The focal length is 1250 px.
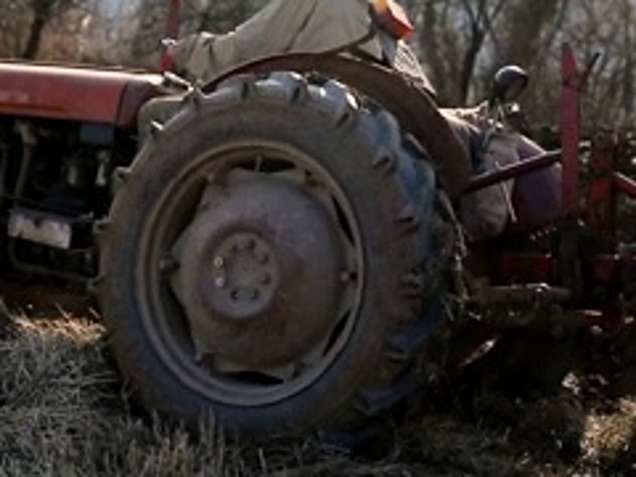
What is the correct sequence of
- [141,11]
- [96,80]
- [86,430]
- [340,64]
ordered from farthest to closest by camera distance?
1. [141,11]
2. [96,80]
3. [340,64]
4. [86,430]

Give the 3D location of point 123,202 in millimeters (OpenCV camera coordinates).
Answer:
(-512, -93, 3276)

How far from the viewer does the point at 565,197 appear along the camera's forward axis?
11.4 ft

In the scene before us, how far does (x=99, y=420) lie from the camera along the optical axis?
306 cm

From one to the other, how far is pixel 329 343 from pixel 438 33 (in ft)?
64.2

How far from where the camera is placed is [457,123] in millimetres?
3867

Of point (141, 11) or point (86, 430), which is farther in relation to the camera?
point (141, 11)

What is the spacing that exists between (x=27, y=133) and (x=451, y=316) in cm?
235

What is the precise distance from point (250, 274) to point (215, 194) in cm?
26

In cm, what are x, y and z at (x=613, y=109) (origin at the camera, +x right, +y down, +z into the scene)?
(477, -211, 2116)

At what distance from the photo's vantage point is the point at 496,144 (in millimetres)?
4110

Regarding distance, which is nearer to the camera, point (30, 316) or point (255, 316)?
point (255, 316)

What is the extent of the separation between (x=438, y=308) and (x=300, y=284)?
0.34 meters

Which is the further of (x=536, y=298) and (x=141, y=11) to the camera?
(x=141, y=11)

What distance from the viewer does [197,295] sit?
319 centimetres

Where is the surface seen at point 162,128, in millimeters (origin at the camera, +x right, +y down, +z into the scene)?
(-411, -292, 3308)

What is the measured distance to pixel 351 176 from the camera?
2.99 m

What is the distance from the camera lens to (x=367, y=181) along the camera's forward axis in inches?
117

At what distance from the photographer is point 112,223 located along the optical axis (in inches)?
129

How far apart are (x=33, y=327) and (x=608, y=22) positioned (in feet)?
63.4

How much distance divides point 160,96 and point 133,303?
1397 millimetres

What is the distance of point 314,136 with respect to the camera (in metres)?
3.07

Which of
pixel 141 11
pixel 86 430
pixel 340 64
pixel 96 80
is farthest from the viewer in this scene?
pixel 141 11
